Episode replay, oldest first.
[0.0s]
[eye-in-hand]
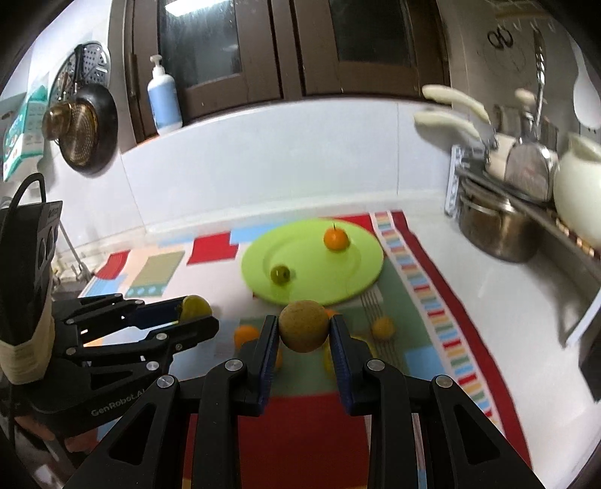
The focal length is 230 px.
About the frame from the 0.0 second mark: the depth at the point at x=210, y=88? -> 36.5 cm
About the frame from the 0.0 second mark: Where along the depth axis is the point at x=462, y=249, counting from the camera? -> 35.6 cm
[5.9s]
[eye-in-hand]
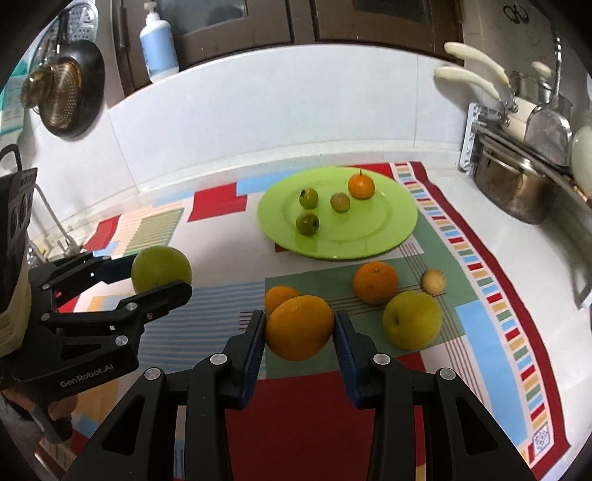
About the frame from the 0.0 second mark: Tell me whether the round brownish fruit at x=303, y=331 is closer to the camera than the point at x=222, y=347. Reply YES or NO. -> YES
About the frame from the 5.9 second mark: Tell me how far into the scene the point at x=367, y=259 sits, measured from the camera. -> 25.0 cm
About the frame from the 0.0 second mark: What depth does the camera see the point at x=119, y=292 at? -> 36.1 cm
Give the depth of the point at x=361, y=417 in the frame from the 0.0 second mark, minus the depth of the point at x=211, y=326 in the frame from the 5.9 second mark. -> -3.6 cm
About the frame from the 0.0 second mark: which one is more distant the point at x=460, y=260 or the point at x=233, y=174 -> The point at x=233, y=174
